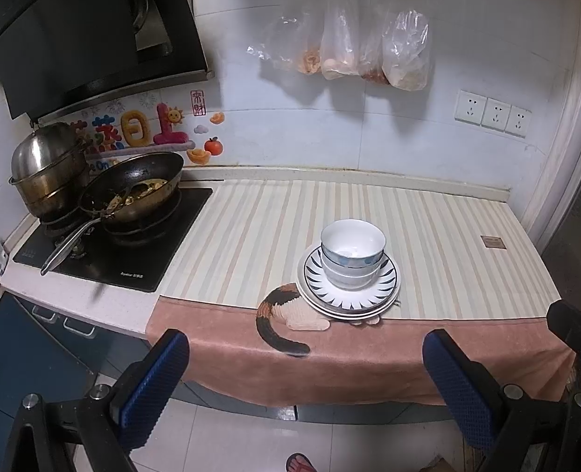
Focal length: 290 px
**distance from camera to the black wok at pixel (135, 187)?**
0.750 metres

**Point (310, 262) closer than 0.7 metres to the lens?**
yes

**Point (435, 251) is further than point (154, 309) by how much?**
0.108 metres

**What's the distance to point (218, 222) from the camera position?**
0.735 metres

